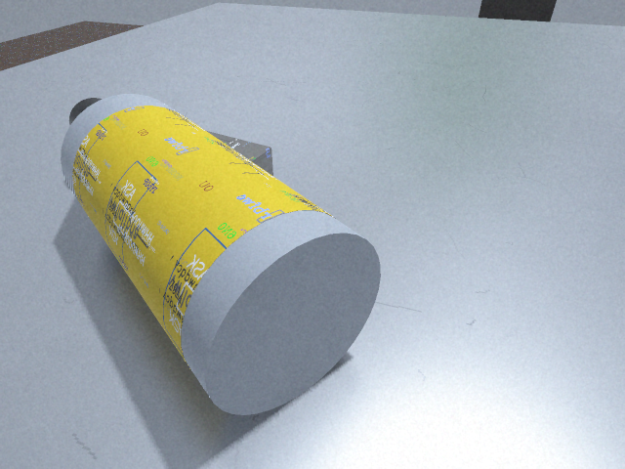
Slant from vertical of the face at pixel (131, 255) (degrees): 18
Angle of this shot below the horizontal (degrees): 37
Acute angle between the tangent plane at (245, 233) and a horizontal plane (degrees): 17
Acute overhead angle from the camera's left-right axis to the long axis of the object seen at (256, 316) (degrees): 51
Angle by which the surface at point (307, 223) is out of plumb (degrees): 77
